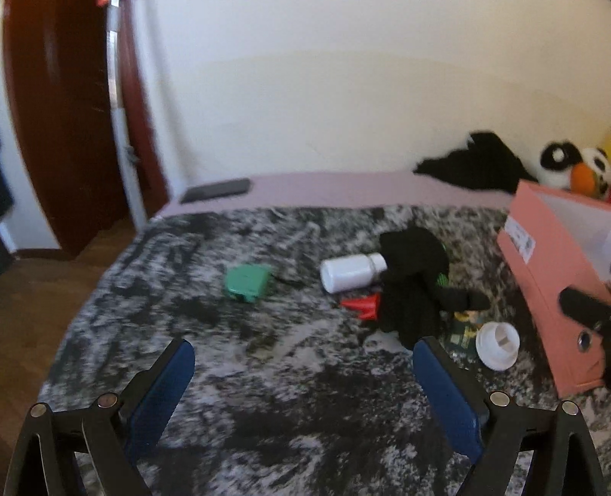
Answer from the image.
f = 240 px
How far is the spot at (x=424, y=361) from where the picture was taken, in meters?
0.092

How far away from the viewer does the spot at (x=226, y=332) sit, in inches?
11.8

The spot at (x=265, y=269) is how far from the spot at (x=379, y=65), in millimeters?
575

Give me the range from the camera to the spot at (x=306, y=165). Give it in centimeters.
72.6

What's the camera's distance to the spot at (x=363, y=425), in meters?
0.207

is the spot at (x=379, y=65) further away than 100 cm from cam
no

